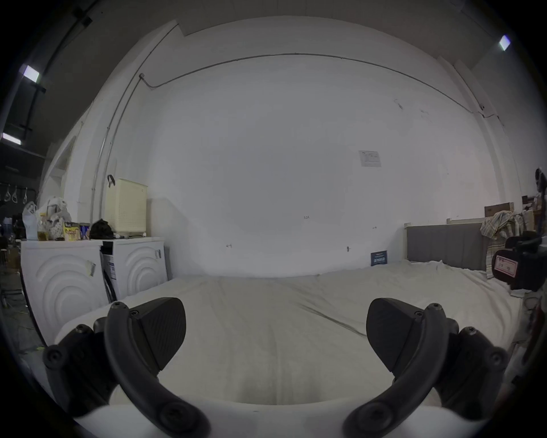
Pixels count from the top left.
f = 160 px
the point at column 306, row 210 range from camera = 1.28 m
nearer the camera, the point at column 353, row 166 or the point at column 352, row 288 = the point at column 352, row 288
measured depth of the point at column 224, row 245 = 1.30 m
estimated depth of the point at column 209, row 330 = 0.47 m
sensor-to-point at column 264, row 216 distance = 1.29 m
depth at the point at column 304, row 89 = 1.36 m
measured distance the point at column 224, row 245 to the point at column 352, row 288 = 1.00 m
